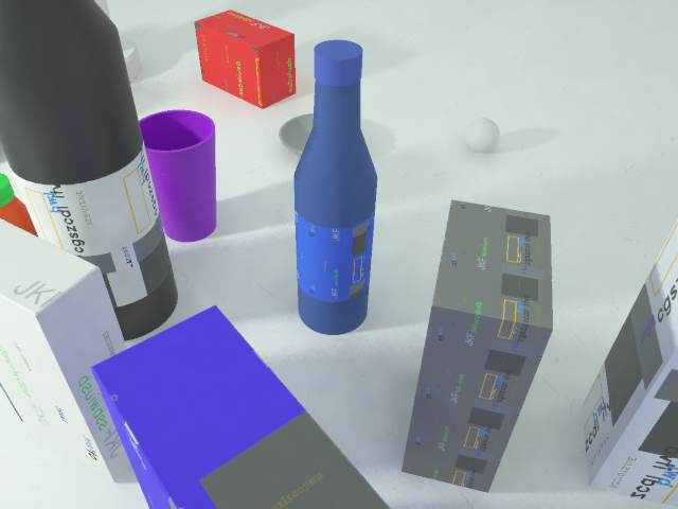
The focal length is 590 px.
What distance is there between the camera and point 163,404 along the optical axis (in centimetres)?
21.8

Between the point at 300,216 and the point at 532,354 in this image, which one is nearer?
the point at 532,354

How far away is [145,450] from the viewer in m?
0.204

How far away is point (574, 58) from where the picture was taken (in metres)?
0.921

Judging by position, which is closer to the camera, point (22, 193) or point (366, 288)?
point (22, 193)

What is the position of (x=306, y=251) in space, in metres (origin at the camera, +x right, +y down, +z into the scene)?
(-0.024, -0.002, 0.441)

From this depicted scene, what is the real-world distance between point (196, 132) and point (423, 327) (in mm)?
277

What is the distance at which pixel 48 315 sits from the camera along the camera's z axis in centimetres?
28.9

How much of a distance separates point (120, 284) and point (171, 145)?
0.576 ft

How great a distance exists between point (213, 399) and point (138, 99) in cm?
66.7

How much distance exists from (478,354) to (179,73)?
698mm

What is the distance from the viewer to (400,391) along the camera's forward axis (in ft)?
1.479

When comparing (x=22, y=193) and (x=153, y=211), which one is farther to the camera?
(x=153, y=211)

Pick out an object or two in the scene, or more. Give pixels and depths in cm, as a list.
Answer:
- bottle (335, 198): 39.9 cm
- box (480, 343): 30.1 cm
- cup (182, 171): 51.2 cm

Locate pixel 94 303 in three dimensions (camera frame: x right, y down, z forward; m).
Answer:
(-0.130, 0.026, 0.315)

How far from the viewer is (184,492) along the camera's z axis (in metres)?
0.193

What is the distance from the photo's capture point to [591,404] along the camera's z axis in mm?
421

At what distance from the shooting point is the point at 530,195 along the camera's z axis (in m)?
0.646
